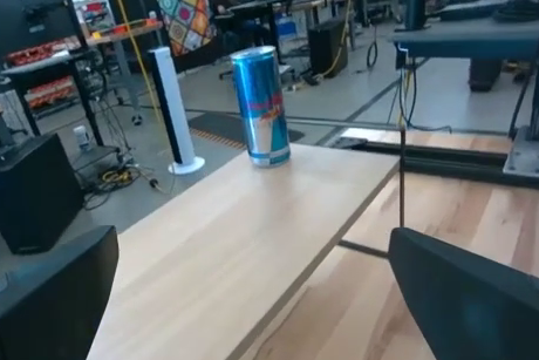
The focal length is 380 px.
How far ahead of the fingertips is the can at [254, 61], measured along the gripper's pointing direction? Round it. about 13 in
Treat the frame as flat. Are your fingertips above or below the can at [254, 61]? below
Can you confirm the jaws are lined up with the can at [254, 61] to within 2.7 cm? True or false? false
